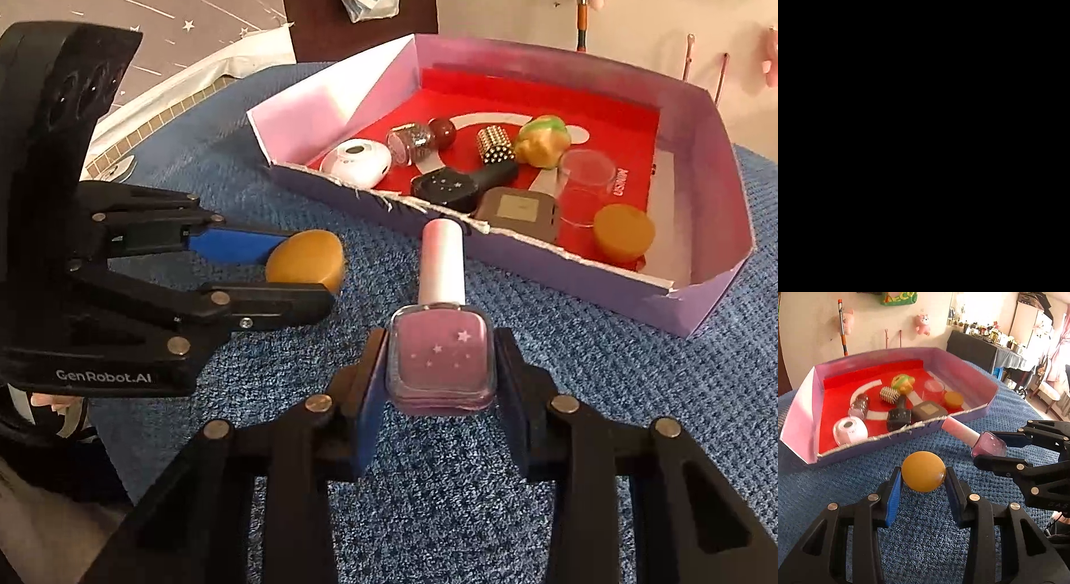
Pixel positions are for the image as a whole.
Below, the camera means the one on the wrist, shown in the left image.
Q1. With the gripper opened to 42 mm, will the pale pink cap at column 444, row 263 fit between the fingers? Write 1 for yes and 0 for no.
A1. 1

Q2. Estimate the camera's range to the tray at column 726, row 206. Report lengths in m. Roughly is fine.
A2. Somewhere near 0.14 m.

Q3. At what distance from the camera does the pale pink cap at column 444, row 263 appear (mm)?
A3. That's 132 mm.

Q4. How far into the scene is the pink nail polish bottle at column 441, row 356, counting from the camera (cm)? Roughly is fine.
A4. I'd estimate 10 cm.

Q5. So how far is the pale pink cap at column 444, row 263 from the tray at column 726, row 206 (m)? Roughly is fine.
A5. Around 0.15 m.

